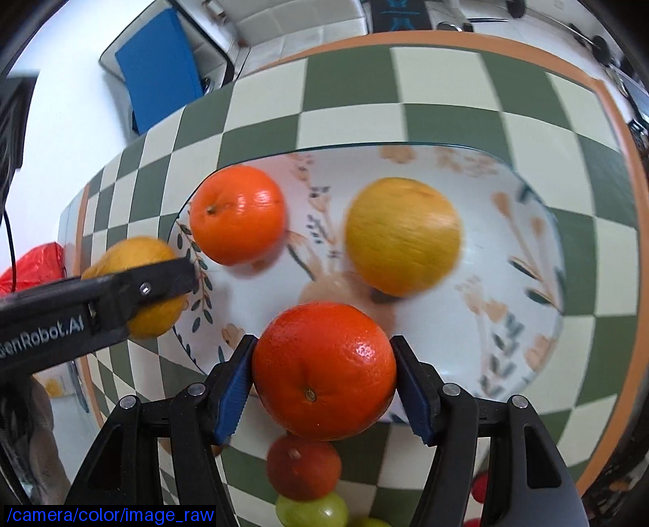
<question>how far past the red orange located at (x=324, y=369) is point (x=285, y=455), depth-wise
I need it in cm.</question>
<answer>5 cm</answer>
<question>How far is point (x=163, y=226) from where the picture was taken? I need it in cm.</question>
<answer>21 cm</answer>
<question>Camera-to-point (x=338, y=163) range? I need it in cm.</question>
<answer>14 cm</answer>
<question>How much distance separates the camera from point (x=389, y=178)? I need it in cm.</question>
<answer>10 cm</answer>
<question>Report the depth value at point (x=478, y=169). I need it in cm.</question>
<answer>11 cm</answer>
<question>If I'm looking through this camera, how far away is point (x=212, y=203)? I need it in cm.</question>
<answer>12 cm</answer>
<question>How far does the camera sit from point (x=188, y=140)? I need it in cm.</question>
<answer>21 cm</answer>
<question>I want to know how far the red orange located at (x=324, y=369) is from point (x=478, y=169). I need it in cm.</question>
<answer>13 cm</answer>
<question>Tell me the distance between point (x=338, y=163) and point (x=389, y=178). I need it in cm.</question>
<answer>5 cm</answer>
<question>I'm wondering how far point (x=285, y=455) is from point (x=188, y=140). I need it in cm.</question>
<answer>29 cm</answer>
